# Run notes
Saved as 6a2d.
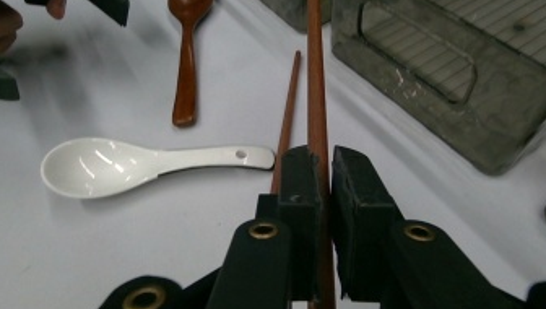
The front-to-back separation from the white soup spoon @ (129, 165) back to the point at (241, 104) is 3.4 cm.
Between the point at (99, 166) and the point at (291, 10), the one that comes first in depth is the point at (99, 166).
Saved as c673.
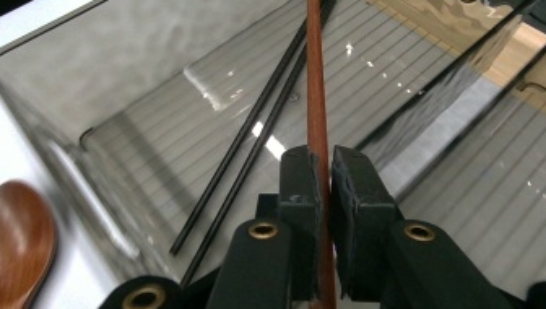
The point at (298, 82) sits 24.5 cm from the camera.
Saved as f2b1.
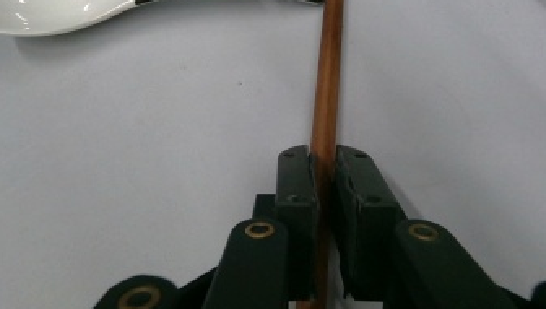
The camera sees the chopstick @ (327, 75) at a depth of 12.1 cm.
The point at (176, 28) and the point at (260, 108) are 4.8 cm apart.
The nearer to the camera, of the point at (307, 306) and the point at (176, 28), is the point at (307, 306).
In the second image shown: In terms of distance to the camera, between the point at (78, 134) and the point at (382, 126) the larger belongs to the point at (78, 134).
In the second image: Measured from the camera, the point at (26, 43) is 17.8 cm away.
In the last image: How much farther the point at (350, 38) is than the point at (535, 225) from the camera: 2.4 cm.
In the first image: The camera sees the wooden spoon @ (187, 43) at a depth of 28.6 cm.
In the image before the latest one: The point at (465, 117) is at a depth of 22.5 cm.
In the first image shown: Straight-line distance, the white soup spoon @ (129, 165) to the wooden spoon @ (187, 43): 12.0 cm.
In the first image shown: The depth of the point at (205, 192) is 21.1 cm.
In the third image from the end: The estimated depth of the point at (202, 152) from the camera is 21.2 cm.
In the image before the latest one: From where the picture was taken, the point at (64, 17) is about 18.4 cm away.
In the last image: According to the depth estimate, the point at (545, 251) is 10.0 cm from the camera.
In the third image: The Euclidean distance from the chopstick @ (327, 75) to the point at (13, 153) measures 11.3 cm.
